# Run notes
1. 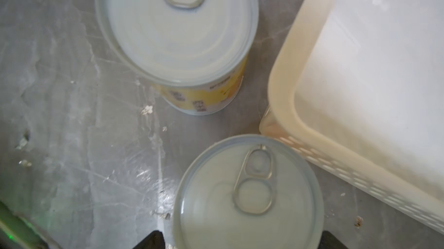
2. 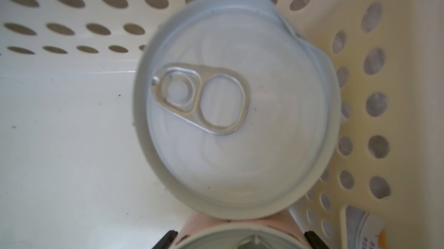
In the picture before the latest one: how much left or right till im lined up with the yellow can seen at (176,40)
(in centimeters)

3.0 left

